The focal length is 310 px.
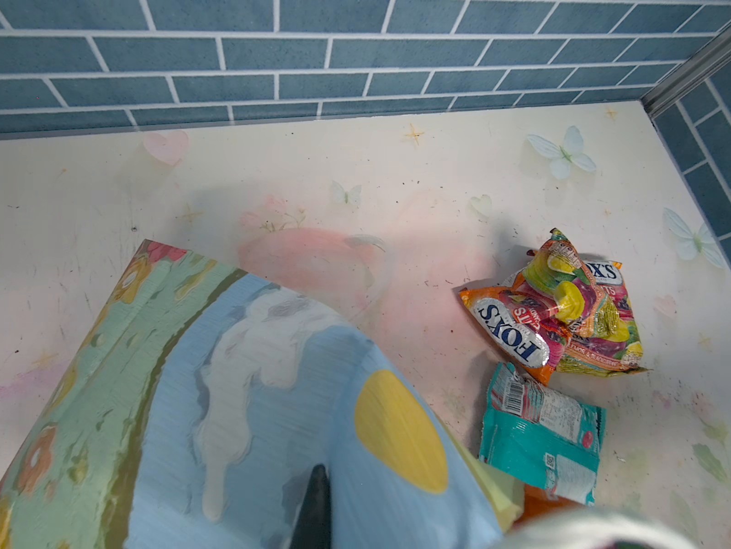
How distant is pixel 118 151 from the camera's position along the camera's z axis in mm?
349

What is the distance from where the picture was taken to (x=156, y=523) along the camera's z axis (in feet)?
0.32

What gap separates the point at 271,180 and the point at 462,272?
0.892ft

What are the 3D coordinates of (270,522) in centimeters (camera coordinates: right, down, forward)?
(-2.9, 7.2, 8.7)

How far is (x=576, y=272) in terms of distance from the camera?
1.200ft

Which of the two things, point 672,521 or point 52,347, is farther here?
point 672,521

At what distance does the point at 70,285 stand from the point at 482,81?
0.60 metres

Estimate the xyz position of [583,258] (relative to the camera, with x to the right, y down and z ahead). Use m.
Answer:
(0.306, -0.018, 0.486)

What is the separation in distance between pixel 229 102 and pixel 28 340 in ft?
1.12

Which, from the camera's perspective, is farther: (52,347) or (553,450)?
(553,450)

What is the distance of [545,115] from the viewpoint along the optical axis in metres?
0.57

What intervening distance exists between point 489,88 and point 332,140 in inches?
10.63

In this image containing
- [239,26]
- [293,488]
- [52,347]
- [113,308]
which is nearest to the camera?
[293,488]

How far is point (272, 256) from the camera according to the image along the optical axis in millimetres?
358

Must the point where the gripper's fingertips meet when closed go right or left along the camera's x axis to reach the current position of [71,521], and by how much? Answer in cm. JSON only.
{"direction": "left", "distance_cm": 10.2}

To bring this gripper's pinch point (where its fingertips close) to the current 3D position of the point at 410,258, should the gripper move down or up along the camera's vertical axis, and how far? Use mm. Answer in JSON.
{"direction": "up", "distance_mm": 74}

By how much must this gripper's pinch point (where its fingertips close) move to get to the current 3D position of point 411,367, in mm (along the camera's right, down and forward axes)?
(64, 45, 273)

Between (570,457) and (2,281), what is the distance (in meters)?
0.62

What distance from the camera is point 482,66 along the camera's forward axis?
1.596ft

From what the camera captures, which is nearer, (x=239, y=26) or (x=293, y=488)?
(x=293, y=488)

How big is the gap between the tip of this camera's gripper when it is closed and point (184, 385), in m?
0.07

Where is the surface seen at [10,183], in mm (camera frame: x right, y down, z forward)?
(-395, -97, 304)

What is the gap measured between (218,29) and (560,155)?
511mm

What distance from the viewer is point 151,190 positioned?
345mm

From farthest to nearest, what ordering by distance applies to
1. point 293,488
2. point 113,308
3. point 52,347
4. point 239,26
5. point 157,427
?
point 239,26 > point 52,347 > point 113,308 > point 157,427 > point 293,488

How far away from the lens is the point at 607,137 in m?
0.59

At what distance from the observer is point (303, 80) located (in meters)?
0.41
